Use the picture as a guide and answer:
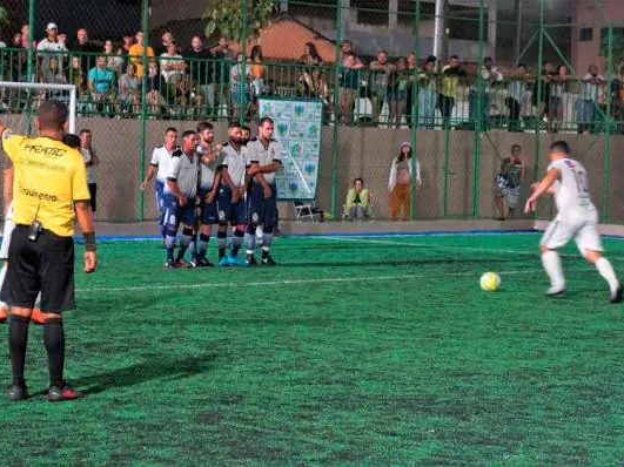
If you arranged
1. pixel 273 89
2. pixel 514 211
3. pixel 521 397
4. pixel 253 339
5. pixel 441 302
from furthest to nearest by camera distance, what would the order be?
pixel 514 211
pixel 273 89
pixel 441 302
pixel 253 339
pixel 521 397

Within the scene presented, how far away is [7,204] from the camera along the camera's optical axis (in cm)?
1281

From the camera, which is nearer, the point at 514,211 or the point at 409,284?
the point at 409,284

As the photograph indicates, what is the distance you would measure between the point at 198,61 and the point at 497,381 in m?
18.0

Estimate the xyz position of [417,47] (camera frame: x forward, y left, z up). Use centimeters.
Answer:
(3115, -233, 410)

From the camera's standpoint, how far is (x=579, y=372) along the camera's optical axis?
10943mm

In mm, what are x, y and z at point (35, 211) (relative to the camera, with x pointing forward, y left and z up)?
(9235, 1798, 142)

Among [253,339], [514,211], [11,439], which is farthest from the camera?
[514,211]

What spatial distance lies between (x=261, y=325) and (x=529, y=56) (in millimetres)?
27498

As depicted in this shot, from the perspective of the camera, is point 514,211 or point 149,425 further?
point 514,211

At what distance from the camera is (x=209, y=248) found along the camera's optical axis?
23594 millimetres

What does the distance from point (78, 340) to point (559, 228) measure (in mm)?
6816

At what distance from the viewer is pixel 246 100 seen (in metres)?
28.2

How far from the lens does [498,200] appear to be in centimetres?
3387

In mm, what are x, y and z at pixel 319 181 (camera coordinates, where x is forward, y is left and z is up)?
(30640, -153, 1132)

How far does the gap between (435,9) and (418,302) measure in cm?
2272

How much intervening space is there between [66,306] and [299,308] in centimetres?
593

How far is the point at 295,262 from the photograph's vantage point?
836 inches

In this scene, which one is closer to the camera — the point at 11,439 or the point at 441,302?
the point at 11,439

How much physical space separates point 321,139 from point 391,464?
22.0m

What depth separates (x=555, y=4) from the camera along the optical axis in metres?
42.0

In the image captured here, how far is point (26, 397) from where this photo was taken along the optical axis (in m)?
9.31

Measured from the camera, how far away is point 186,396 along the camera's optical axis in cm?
955
